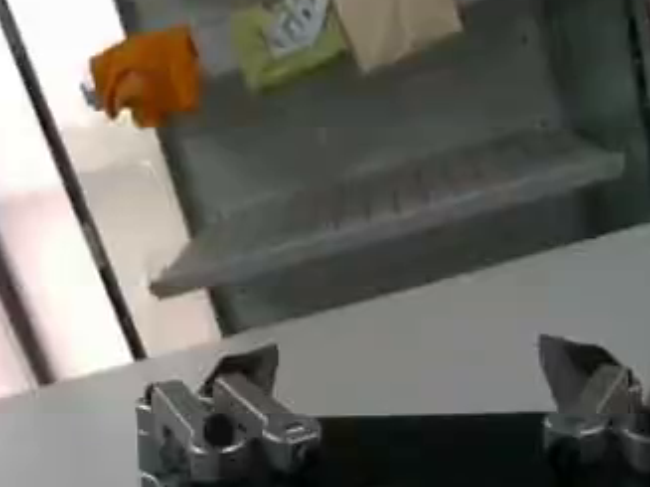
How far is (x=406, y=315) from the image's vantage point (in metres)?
0.617

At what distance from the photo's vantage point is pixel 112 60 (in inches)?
46.20

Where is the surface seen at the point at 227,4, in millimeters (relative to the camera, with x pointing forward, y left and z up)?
(1511, 219, 543)

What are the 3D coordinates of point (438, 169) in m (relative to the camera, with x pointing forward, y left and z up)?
(1.407, -0.247, 0.159)

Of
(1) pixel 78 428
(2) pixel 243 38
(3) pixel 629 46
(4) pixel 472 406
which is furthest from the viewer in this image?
(2) pixel 243 38

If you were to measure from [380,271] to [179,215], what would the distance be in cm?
50.6

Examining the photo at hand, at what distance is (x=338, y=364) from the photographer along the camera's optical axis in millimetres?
569

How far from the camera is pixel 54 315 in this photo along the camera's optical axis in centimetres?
203.1

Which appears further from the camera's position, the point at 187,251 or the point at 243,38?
the point at 187,251

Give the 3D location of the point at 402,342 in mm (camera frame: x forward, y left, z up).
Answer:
(566, -67, -85)

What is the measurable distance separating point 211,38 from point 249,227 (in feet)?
1.355

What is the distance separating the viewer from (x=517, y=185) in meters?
1.154

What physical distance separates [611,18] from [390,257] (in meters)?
0.730

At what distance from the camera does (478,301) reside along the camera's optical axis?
0.596 metres

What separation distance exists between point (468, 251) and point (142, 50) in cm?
83.0

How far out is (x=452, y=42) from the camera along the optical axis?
1.449 m

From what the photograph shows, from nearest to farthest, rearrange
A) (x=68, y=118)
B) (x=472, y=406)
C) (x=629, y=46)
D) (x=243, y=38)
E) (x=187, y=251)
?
(x=472, y=406) → (x=629, y=46) → (x=243, y=38) → (x=187, y=251) → (x=68, y=118)

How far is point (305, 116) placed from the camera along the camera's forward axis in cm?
153.0

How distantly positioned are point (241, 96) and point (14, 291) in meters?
0.980

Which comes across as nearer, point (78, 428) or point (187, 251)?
point (78, 428)

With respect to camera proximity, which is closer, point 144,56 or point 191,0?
point 144,56

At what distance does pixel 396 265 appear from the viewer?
1.561m

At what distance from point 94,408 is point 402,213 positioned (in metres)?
0.692
